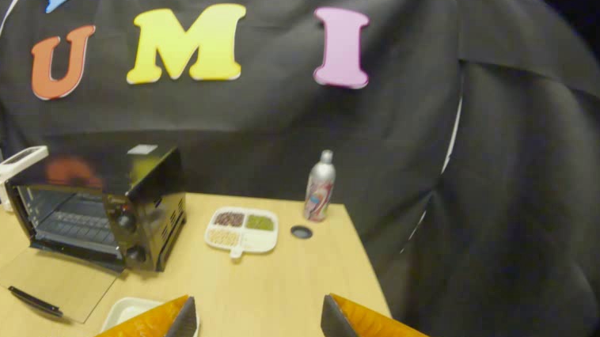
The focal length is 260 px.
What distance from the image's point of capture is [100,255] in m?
0.356

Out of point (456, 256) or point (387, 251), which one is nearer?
point (456, 256)

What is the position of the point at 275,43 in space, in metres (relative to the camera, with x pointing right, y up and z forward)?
(-0.054, 0.422, 0.666)

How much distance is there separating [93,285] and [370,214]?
901mm

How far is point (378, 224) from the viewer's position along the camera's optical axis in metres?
0.954

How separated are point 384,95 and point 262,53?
39.9cm

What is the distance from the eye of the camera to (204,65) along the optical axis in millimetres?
661

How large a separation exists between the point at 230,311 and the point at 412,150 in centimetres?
79.5

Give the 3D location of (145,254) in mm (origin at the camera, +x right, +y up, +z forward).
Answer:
(-264, -164, 356)

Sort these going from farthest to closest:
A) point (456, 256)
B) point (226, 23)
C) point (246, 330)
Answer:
point (456, 256) > point (226, 23) > point (246, 330)

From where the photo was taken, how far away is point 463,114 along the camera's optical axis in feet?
2.514

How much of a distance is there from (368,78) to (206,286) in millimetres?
767

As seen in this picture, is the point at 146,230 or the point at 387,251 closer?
the point at 146,230

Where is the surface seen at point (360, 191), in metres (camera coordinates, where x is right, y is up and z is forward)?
(0.217, -0.086, 0.888)

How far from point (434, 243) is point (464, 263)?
0.181 metres

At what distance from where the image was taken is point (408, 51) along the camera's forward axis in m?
0.713

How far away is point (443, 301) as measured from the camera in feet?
2.297

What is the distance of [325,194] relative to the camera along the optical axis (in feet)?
2.122

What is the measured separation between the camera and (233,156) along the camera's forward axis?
776mm

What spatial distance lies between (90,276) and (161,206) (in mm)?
231

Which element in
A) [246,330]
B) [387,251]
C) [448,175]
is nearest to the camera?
[246,330]

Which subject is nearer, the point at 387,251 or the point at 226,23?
the point at 226,23

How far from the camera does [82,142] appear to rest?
2.128 ft
